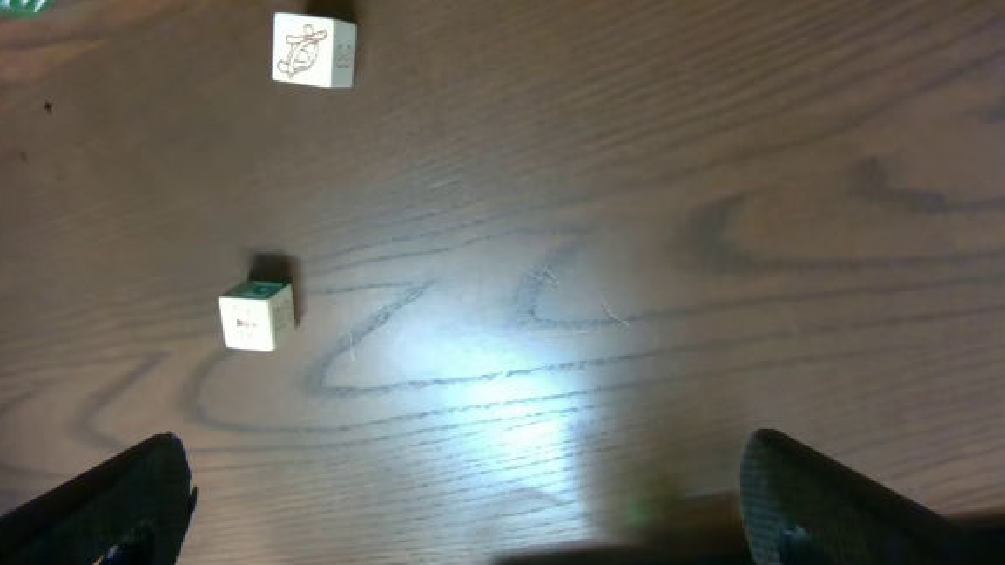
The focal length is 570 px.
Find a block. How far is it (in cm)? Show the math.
Position in the image: (312, 40)
Endpoints: (274, 46), (354, 55)
Span in pixels = √((354 − 274)² + (55 − 46)²) = 81 px
Actual span ≈ 3.7 cm
Distance from the camera = focal length × actual span ÷ span in pixels = 570 × 3.7 ÷ 81 = 26.0 cm
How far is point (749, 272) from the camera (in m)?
0.28
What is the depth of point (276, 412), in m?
0.36
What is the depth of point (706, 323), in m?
0.29
